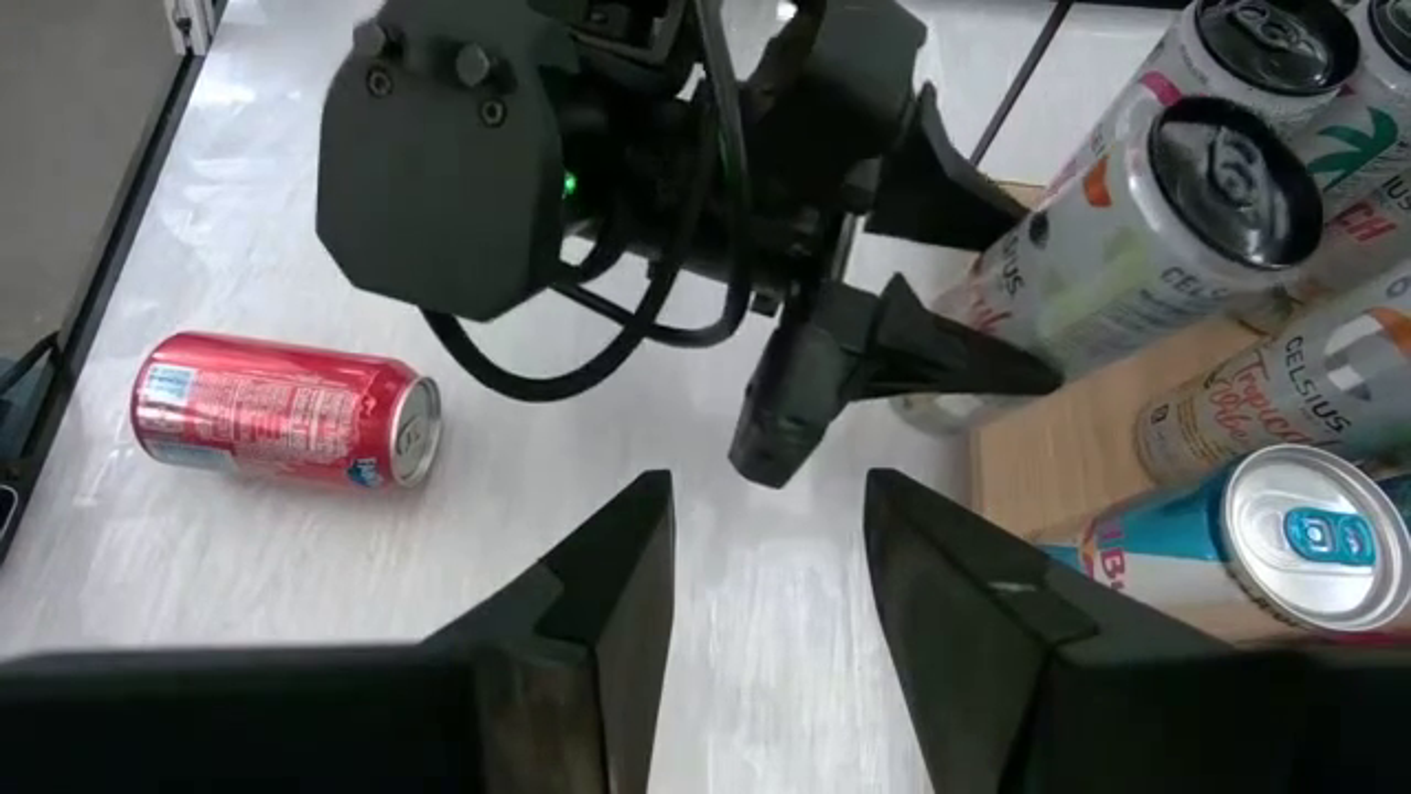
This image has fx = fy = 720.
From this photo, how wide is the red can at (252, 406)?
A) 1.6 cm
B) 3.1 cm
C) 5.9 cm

C) 5.9 cm

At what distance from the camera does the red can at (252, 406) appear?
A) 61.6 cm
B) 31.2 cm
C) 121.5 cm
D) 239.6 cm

B) 31.2 cm

